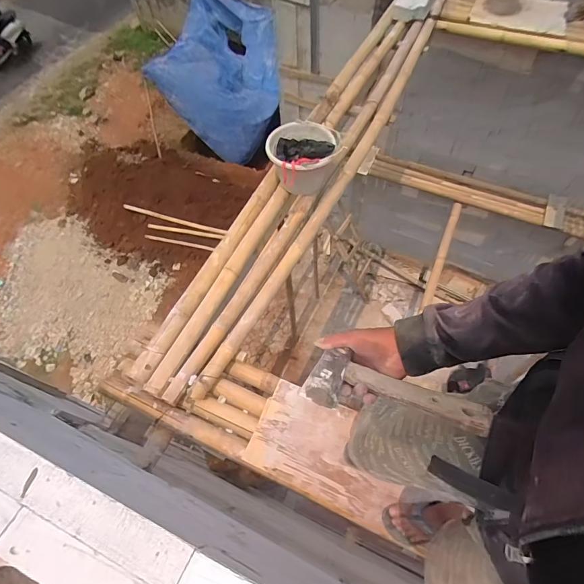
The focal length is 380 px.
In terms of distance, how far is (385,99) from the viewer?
6.598ft

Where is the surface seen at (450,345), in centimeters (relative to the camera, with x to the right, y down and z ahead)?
(19.2, 6.5, 44.9)

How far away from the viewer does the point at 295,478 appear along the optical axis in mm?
1160

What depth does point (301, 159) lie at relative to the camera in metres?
1.475

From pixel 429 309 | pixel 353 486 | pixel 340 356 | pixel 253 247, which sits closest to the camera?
pixel 429 309

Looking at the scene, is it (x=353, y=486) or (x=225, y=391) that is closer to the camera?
(x=353, y=486)

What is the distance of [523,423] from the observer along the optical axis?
1.305ft

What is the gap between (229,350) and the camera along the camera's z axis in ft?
4.383

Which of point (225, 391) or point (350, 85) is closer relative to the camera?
point (225, 391)

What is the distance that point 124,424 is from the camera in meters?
1.868

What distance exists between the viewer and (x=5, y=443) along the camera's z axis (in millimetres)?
693

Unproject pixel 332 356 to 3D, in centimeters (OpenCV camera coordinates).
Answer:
(5.7, 9.2, 52.6)

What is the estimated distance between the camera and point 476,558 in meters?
0.551

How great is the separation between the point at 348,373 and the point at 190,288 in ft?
3.545

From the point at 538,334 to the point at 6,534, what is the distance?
858 millimetres

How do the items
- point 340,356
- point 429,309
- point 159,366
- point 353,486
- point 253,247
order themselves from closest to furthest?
point 429,309 → point 340,356 → point 353,486 → point 159,366 → point 253,247

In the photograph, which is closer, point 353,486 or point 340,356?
point 340,356

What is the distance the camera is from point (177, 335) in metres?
1.374

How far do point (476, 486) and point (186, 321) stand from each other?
114.7 centimetres

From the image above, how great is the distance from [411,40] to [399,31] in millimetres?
90

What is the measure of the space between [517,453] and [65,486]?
27.88 inches

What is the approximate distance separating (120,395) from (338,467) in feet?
2.615

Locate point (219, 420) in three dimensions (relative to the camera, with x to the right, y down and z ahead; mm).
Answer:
(-249, 443, 1281)
